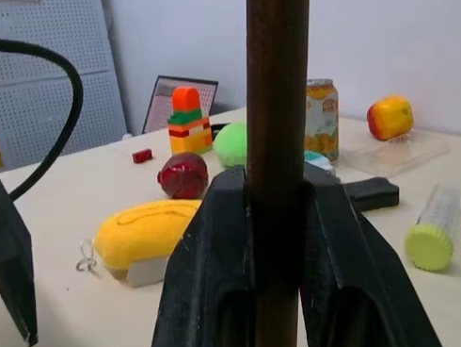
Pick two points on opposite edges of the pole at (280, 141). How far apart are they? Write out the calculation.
Actual size ≈ 1.1 cm
Opposite edges: (248, 141), (303, 141)
Size in pixels = 303 − 248 = 55 px
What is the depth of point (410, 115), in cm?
58.3
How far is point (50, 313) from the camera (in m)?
0.288
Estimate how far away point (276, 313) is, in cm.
8.3
